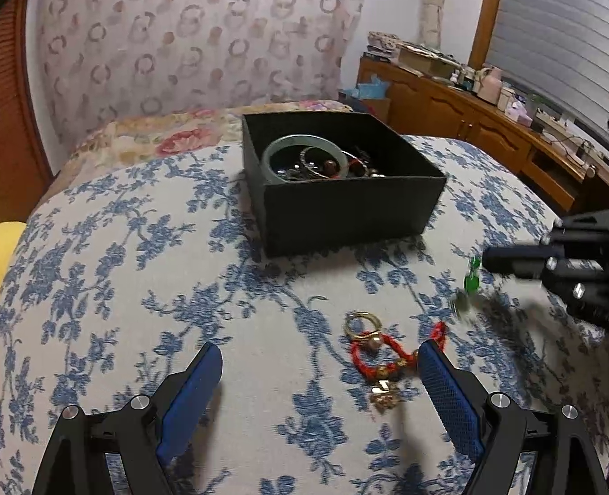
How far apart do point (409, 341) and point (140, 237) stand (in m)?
0.203

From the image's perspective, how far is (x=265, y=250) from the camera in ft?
0.583

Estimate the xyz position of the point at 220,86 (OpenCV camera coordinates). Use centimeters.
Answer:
(-60.1, -113.9, 163.9)

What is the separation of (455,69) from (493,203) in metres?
1.741

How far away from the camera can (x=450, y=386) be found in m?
0.076

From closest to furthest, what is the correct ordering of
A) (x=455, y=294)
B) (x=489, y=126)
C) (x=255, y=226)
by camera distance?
1. (x=455, y=294)
2. (x=255, y=226)
3. (x=489, y=126)

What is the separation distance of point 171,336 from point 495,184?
0.403 meters

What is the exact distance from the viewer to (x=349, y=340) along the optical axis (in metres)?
0.144

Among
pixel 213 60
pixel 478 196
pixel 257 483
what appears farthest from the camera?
pixel 213 60

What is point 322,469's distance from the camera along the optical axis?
94 mm

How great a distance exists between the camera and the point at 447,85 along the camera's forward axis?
1.302 metres

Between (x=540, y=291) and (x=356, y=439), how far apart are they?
0.209m

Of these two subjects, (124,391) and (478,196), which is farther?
(478,196)

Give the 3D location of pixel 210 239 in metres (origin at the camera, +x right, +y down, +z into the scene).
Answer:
(-0.067, -0.007, 0.190)

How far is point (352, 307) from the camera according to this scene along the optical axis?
0.159 metres

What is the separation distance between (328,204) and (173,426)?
13.5 centimetres

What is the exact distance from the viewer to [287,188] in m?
0.144

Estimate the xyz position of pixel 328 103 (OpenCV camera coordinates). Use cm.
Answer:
(11.7, -76.7, 131.9)

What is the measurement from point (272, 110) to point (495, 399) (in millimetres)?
1335

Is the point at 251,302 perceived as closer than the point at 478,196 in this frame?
Yes

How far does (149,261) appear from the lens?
0.172 m

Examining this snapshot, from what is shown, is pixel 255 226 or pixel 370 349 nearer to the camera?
pixel 370 349

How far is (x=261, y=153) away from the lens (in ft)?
0.808
